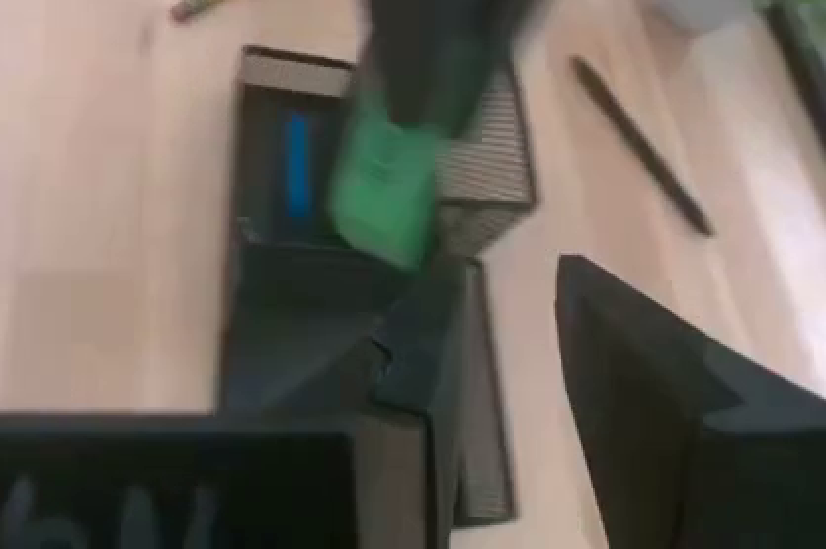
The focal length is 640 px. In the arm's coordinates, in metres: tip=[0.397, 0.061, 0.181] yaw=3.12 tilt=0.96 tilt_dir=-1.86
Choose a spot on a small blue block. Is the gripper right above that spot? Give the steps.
Small blue block: pixel (297, 162)
Where the gripper would land: (307, 463)
Error right in the picture ≈ -0.023 m
Error up in the picture ≈ 0.128 m
Picture right, in the arm's axes = (cos(yaw), sin(yaw)) = (cos(3.12), sin(3.12)) = (-1.000, 0.022)
Picture up, in the arm's axes = (-sin(yaw), cos(yaw)) = (-0.022, -1.000)
Move = error right × picture right + error up × picture up = -0.023 × (-1.000, 0.022) + 0.128 × (-0.022, -1.000) = (0.020, -0.129) m
Goal = tip + move = (0.397, 0.061) + (0.020, -0.129) = (0.417, -0.068) m
Length of the move = √(0.020² + (-0.129)²) = 0.131 m
Lined up (within 0.02 m)? 0.131 ≥ 0.02, so no
